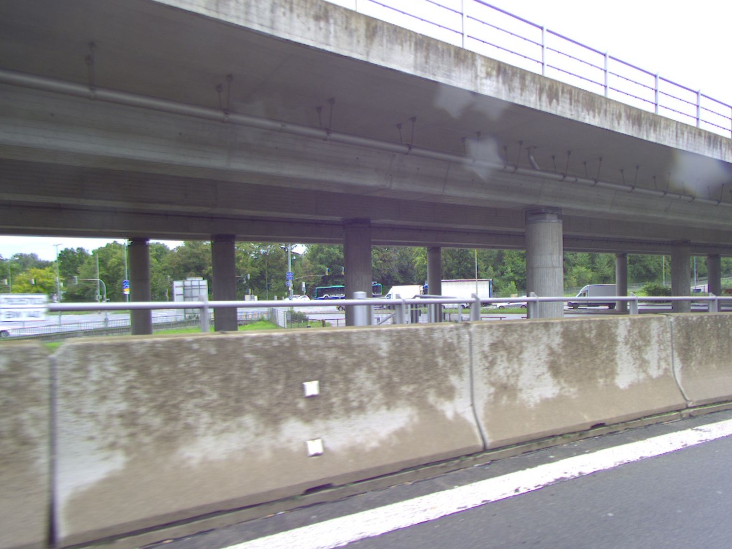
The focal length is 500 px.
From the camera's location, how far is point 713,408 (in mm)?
5695

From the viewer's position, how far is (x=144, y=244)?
30.5m

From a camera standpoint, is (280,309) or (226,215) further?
(280,309)

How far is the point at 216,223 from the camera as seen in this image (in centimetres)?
2539

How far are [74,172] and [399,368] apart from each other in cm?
1479

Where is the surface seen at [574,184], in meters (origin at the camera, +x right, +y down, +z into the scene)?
(6.96, -2.87, 16.60)

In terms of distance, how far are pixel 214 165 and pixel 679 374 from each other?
8758 millimetres

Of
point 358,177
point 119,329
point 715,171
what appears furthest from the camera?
point 715,171

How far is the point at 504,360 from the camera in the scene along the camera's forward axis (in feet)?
14.5

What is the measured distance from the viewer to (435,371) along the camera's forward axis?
406cm

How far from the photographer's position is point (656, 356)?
18.2 ft

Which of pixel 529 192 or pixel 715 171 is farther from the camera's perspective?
pixel 715 171

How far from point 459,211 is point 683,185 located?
9.25 meters

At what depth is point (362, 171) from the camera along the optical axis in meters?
12.1

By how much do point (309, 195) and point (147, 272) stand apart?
53.0 feet

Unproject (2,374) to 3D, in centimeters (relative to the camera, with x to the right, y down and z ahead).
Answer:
(-2194, 580, 3033)

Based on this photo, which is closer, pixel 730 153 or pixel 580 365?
pixel 580 365

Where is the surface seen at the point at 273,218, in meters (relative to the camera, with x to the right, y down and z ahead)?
(-4.61, -2.69, 25.22)

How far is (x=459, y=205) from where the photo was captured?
2384 cm

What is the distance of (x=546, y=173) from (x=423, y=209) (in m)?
9.28

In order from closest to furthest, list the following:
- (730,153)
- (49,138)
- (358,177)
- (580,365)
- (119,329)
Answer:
(119,329), (580,365), (49,138), (358,177), (730,153)

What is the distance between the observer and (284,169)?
11.0 metres

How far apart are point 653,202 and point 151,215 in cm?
2175
